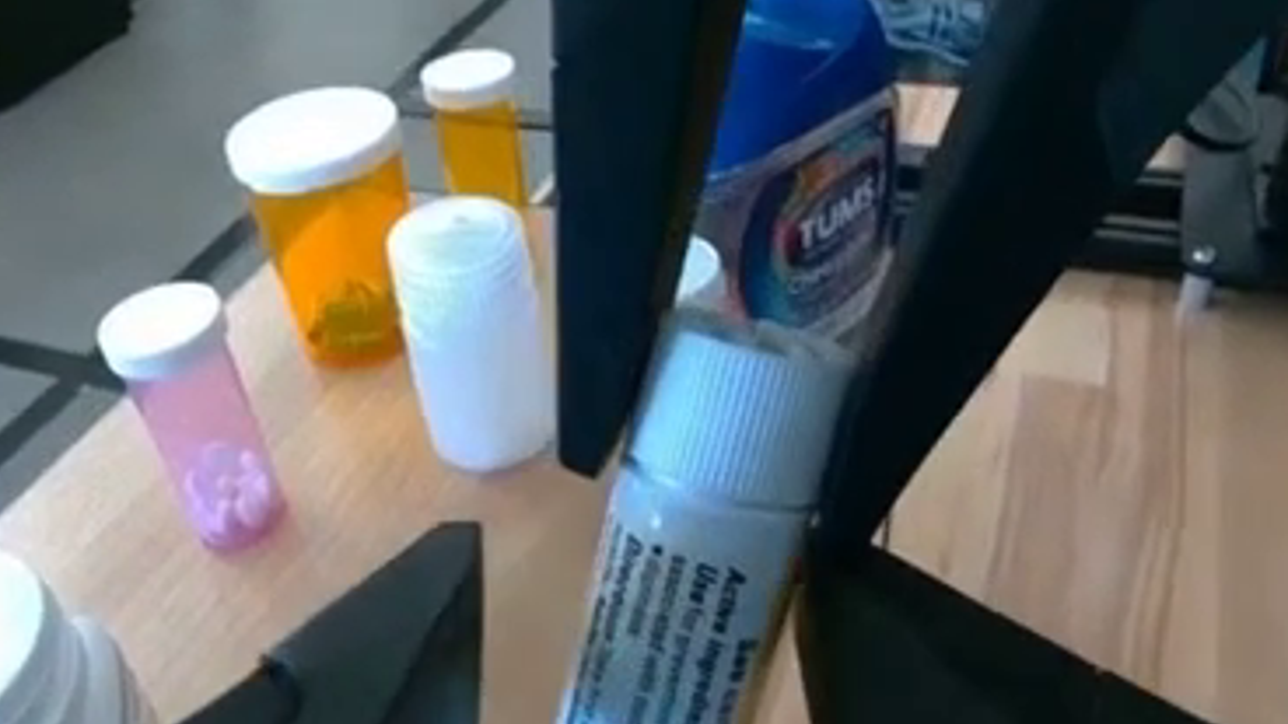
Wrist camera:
Input: What's the length of the vector from the slim white vial @ (652, 659) to the pink vial @ (190, 410) in mm?
Output: In the real scene, the slim white vial @ (652, 659) and the pink vial @ (190, 410) are separated by 174mm, point to point.
Input: how long is the thing, the pink vial @ (190, 410)
I need it in mm.
Output: Physically, the pink vial @ (190, 410) is about 65mm in length.
Input: What is the depth value of the slim white vial @ (652, 659) in mm?
Output: The z-distance from the camera to the slim white vial @ (652, 659) is 101mm.
Input: need width of the pink vial @ (190, 410)
I need it in mm.
Output: For the pink vial @ (190, 410), the width is 23mm.
Input: Give the depth of the pink vial @ (190, 410) relative to the camera. I need it in mm.
Output: The camera is separated from the pink vial @ (190, 410) by 249mm.
